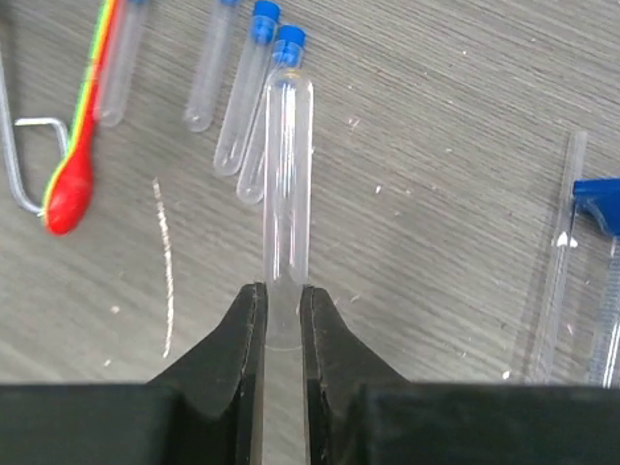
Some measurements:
Give me the depth of the point at (362, 132). In inches, please. Number only.
9.4
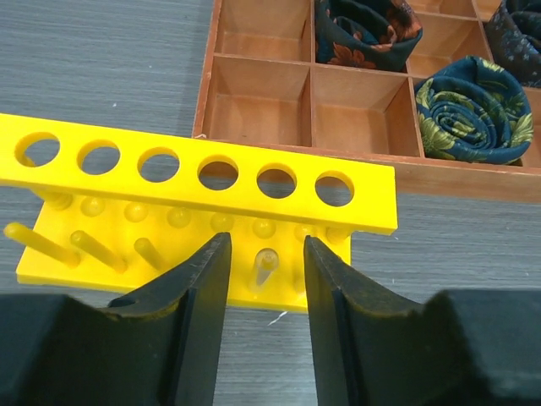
Give me the depth of the point at (40, 338). In inches, please. Number only.
1.3
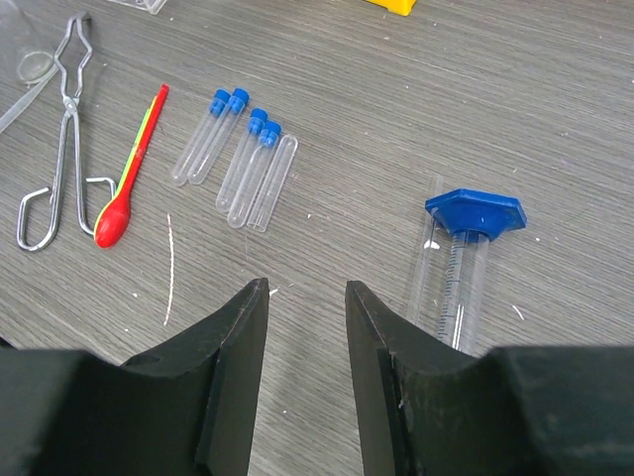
Give me the depth of the point at (95, 278). In inches, please. Number only.
10.5
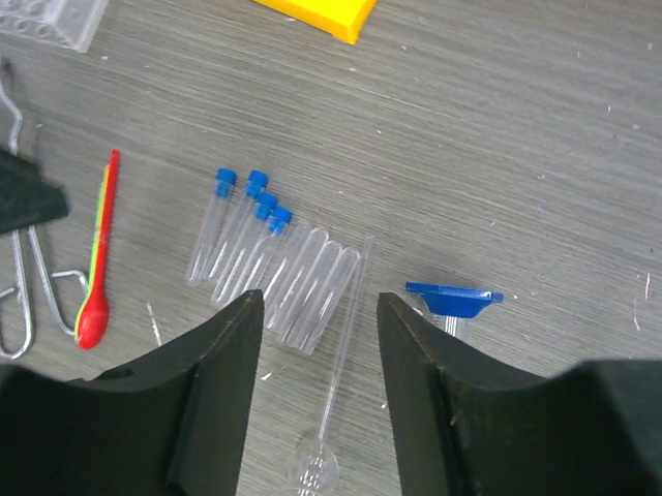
Give me the depth of the point at (92, 452). In inches, please. Number only.
1.8
